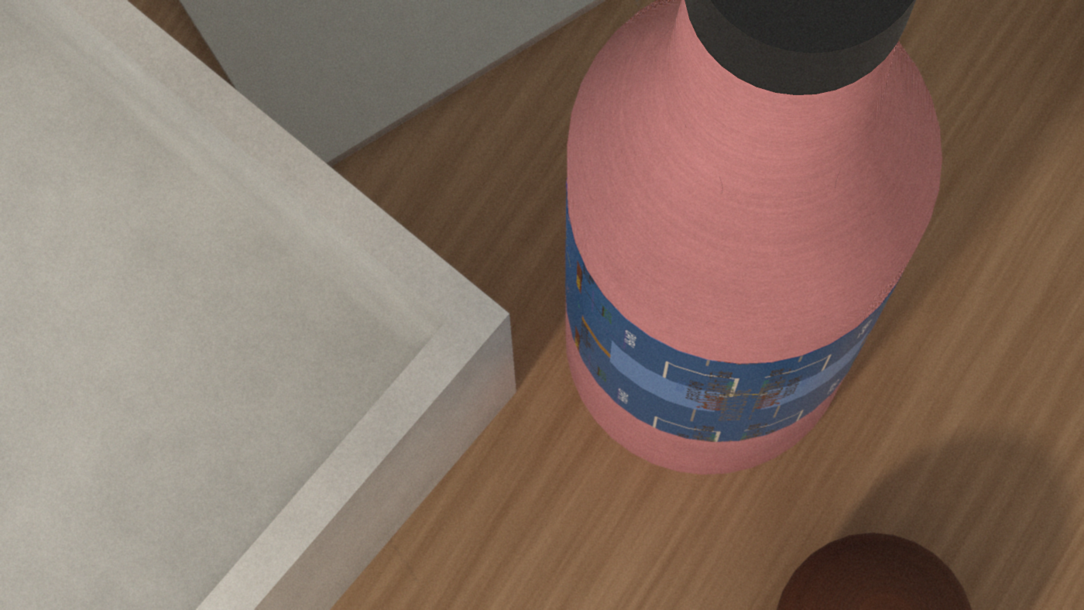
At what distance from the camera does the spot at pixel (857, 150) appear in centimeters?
It's about 37 centimeters away.

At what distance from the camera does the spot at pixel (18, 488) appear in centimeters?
It's about 53 centimeters away.

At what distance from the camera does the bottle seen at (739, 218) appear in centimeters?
It's about 37 centimeters away.

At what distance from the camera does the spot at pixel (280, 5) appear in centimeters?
It's about 55 centimeters away.

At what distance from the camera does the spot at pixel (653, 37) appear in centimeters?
It's about 38 centimeters away.

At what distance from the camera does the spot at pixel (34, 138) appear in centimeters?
It's about 55 centimeters away.

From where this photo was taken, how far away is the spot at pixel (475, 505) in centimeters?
Maybe 53 centimeters.

